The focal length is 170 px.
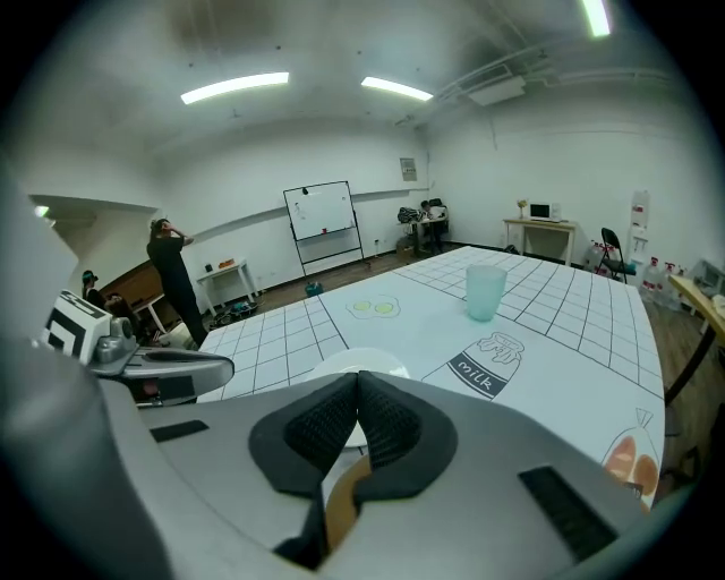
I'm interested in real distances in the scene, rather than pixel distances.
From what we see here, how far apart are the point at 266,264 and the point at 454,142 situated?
4683 mm

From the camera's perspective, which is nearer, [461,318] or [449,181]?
[461,318]

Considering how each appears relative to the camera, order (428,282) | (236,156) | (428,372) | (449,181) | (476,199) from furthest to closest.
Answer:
1. (449,181)
2. (476,199)
3. (236,156)
4. (428,282)
5. (428,372)

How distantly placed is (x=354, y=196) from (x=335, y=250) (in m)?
1.186

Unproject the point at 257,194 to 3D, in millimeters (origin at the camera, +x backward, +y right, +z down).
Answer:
(-2523, -1779, -1583)

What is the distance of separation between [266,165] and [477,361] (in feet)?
11.845

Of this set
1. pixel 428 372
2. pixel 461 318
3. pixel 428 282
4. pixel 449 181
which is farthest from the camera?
pixel 449 181

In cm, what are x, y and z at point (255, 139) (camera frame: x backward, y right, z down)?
(-217.9, -183.2, -255.3)

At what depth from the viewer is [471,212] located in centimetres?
312.8

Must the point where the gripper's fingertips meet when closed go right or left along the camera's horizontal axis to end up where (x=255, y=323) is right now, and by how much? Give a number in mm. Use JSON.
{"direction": "left", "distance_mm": 304}

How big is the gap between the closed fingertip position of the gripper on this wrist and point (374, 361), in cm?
17.2

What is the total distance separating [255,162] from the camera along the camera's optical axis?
2.325 m

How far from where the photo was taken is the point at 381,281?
1.938ft

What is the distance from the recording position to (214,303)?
2.736m

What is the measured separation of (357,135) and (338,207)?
5.503 feet

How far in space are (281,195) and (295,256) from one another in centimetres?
115.9

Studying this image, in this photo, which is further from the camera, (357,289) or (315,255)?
(315,255)

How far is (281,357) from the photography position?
31.2cm

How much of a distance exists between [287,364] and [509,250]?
296.1 centimetres

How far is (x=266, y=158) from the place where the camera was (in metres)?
2.378

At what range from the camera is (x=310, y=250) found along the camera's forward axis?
10.452ft

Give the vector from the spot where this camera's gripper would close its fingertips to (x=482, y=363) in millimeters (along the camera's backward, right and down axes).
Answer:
(-110, 195, 67)

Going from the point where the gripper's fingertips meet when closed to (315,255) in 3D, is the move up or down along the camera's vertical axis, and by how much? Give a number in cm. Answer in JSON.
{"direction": "up", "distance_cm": 62.8}

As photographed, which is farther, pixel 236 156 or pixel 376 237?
pixel 376 237

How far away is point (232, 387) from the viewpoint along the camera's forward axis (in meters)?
0.242

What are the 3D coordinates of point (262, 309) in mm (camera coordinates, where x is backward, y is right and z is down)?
(-2442, -1518, 390)

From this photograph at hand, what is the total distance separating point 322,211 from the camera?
2903 millimetres
